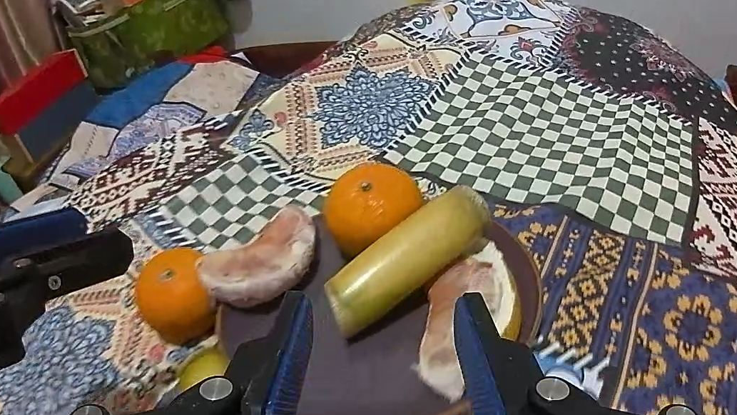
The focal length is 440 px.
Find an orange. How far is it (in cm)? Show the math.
Location: (370, 198)
Endpoints: (329, 230), (406, 173)
Size in the image = sqrt((406 - 329)**2 + (230 - 173)**2) = 96 px
Physical size ~ 6.3 cm
Distance from the camera = focal length * physical size / size in the image = 440 * 6.3 / 96 = 28.9 cm
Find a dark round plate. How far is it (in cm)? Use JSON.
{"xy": [362, 388], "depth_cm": 21.8}
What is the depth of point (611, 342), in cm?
21.5
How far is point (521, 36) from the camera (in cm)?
48.8
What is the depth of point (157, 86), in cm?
96.4
